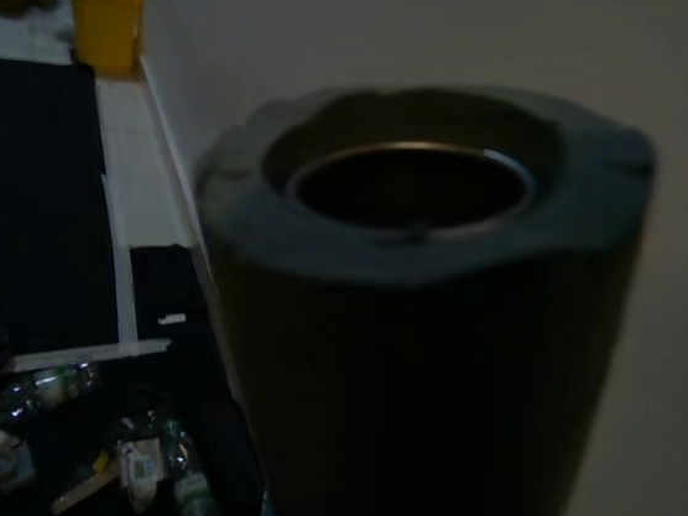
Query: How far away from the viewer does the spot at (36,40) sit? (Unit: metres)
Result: The spot at (36,40) sits about 1.600 metres away.
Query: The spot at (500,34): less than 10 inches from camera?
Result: no
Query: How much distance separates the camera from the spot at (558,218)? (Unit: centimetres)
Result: About 9.7 centimetres.
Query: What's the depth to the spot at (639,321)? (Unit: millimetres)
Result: Close to 285 millimetres.
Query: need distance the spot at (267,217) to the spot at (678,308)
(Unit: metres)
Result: Looks like 0.258 metres.
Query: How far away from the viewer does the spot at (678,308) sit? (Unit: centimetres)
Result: Somewhere near 26.7 centimetres.
